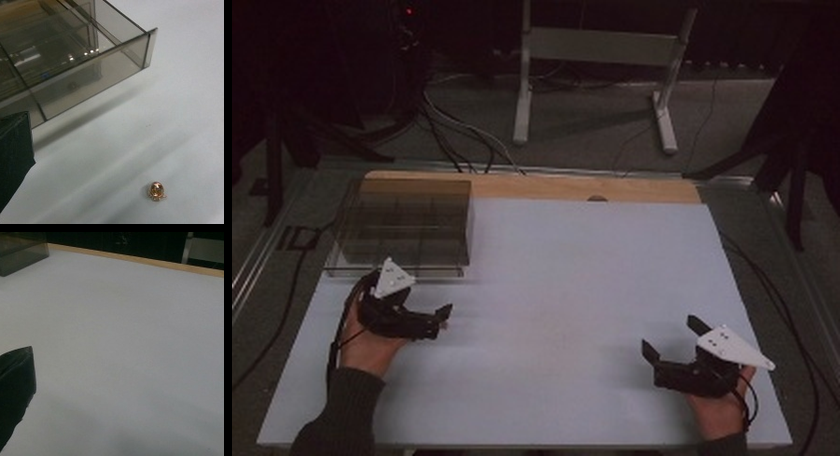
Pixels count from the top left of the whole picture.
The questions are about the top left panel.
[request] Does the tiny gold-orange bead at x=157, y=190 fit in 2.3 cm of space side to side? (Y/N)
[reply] Y
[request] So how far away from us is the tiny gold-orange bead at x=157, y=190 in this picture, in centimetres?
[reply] approximately 15.7 cm
